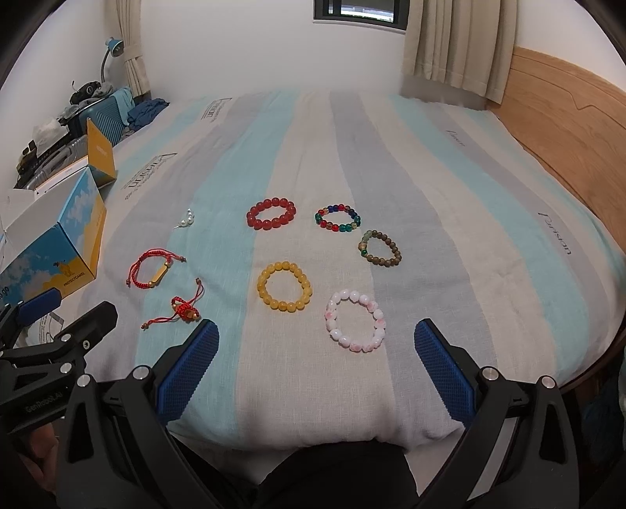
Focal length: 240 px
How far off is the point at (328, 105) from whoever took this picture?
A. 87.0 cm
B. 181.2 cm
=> A.
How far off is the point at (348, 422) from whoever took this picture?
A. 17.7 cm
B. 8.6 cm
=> A.
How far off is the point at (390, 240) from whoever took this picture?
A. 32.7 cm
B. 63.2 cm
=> A.
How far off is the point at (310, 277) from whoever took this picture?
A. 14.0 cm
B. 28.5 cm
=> B.
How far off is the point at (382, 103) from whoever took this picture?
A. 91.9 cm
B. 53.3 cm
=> A.
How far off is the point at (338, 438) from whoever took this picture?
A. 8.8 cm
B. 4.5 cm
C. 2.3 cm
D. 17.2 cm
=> D.
